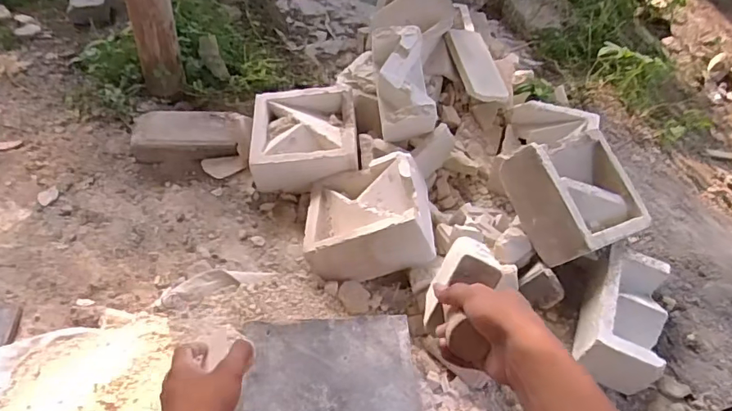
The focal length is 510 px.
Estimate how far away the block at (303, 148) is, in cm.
101.9
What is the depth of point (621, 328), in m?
0.761
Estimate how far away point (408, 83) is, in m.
0.960
